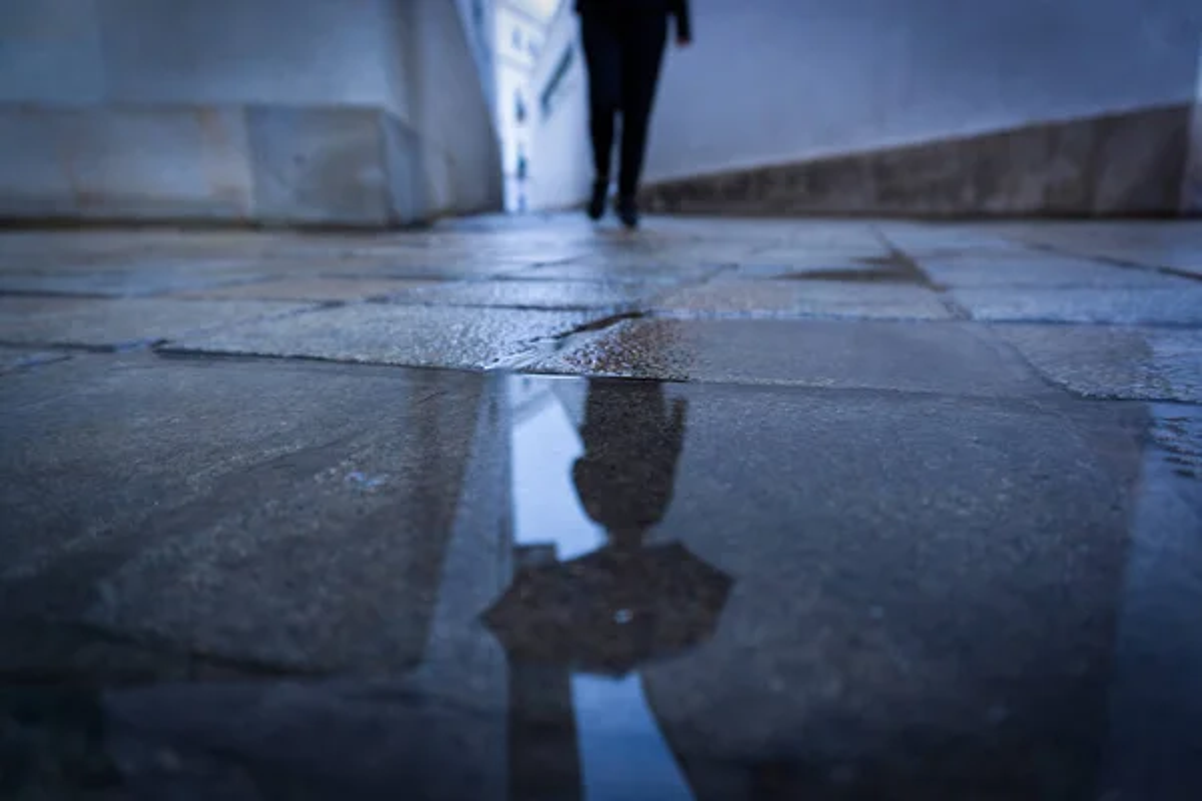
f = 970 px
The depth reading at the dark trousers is 4.05 metres.
